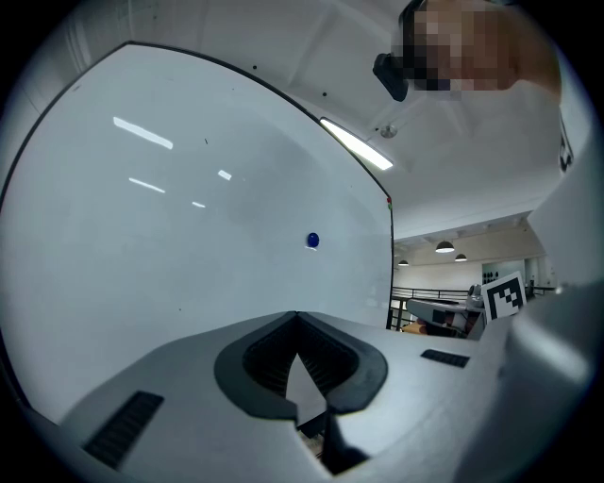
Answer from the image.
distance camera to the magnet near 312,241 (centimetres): 29.2
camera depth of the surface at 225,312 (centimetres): 17.8
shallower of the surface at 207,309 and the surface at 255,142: surface at 207,309
